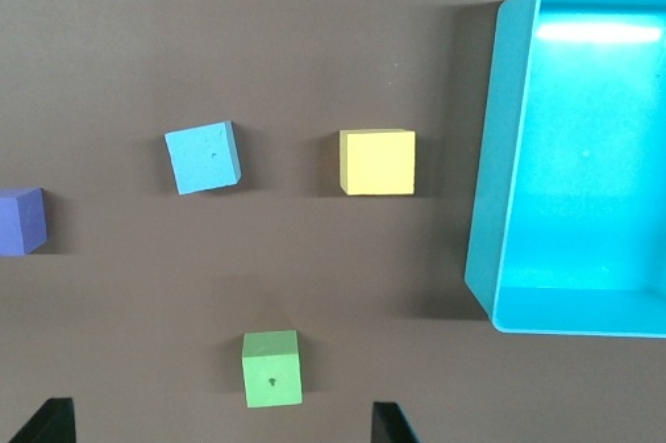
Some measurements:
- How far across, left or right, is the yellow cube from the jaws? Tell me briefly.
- 123 mm to the right.
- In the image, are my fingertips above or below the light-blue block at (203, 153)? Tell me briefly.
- The fingertips appear below the light-blue block at (203, 153) in the image.
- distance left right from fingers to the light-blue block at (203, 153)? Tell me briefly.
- 41 mm to the left, approximately.
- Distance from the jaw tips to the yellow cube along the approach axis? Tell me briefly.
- 329 mm from the fingertips.
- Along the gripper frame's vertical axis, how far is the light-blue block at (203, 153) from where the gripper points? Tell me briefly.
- Move 93 mm up.
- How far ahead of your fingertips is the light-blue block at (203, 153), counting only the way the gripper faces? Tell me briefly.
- Approx. 336 mm.
